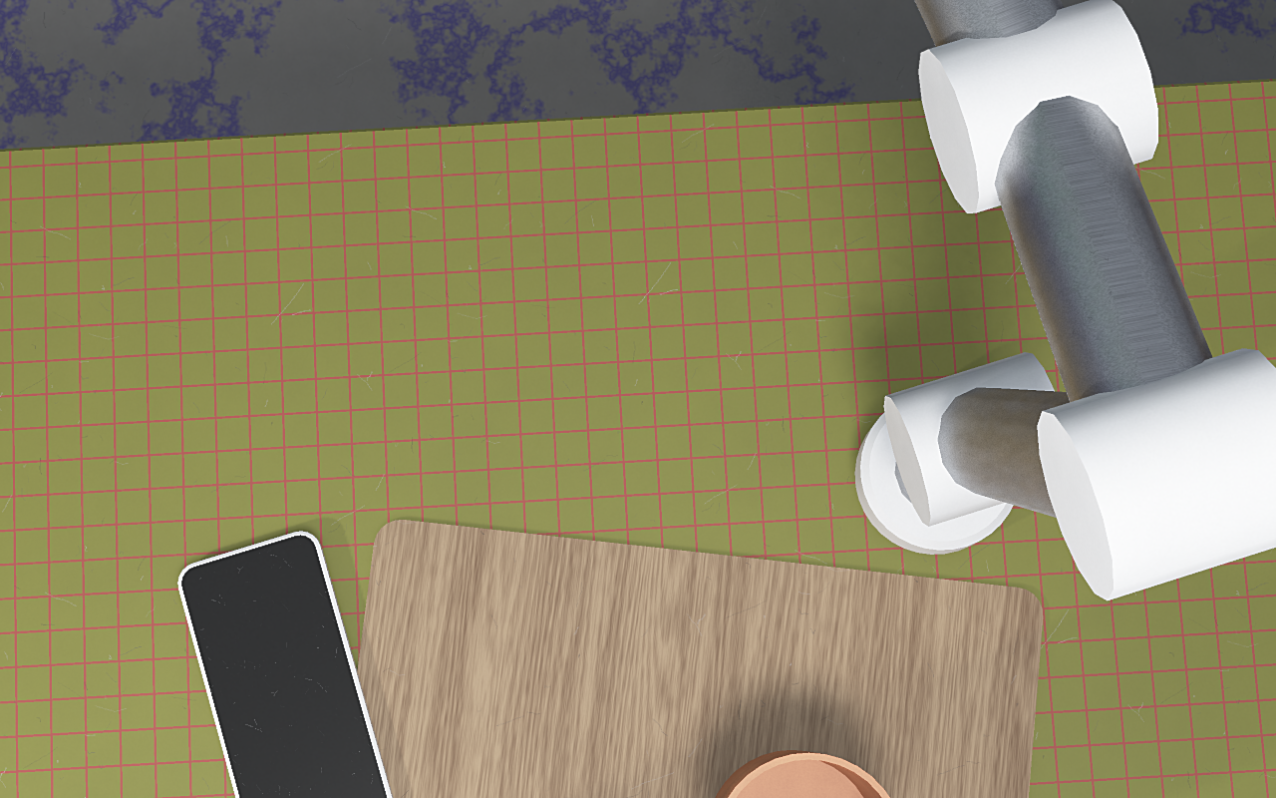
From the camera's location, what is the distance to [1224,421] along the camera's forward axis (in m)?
0.616

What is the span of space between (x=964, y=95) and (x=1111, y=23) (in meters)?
0.058

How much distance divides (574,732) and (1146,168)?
414 millimetres

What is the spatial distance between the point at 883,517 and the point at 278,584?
30.3 cm

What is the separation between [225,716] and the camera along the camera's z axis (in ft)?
3.421

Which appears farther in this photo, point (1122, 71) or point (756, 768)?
point (756, 768)

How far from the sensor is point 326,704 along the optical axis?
3.423 feet

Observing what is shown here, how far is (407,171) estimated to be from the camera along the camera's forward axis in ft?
3.594

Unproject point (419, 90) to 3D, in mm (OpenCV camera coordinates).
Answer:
(-191, -270, 1840)

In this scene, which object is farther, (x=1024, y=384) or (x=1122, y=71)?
(x=1024, y=384)

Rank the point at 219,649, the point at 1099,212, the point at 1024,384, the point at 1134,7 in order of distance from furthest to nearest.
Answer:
the point at 1134,7
the point at 219,649
the point at 1024,384
the point at 1099,212

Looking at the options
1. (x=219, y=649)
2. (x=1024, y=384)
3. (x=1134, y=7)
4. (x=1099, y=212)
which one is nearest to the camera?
(x=1099, y=212)

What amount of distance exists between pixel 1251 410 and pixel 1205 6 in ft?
4.335

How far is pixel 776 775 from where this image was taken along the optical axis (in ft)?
3.418

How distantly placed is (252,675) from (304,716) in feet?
0.108

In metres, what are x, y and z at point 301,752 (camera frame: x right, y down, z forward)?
(-0.166, 0.175, 1.040)

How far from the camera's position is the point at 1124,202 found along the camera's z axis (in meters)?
0.682

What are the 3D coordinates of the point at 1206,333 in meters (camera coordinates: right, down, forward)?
(0.292, -0.034, 1.082)

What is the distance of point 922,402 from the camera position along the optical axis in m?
0.907

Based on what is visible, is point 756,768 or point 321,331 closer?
point 756,768

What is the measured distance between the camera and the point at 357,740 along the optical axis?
104.1cm

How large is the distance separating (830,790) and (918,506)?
185 millimetres

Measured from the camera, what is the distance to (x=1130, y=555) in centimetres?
61.5
